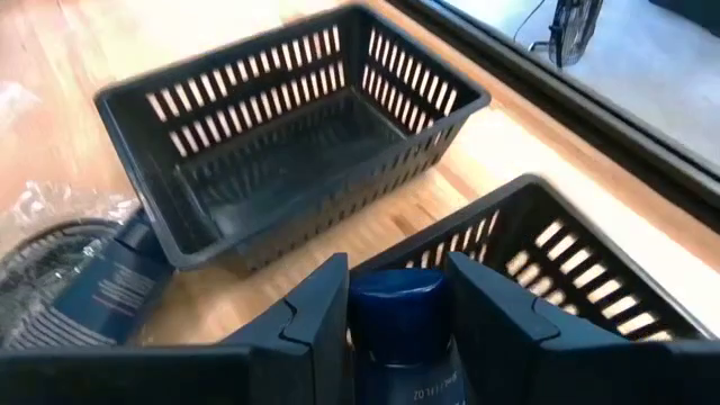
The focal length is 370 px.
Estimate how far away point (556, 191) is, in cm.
14.3
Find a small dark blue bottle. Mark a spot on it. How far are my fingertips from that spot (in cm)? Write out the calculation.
Where the fingertips would meet: pixel (402, 265), depth ≈ 10.9 cm
Small dark blue bottle: pixel (406, 367), depth ≈ 8.7 cm
Forward = object depth − fingertip depth = 8.7 − 10.9 = -2.2 cm
Right of the fingertips ≈ -0.1 cm
Down from the fingertips ≈ 2.1 cm
Total distance = √(forward² + right² + down²) = √((-2.2)² + (-0.1)² + 2.1²) = 3.0 cm
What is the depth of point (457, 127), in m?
0.179
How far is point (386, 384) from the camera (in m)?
0.087
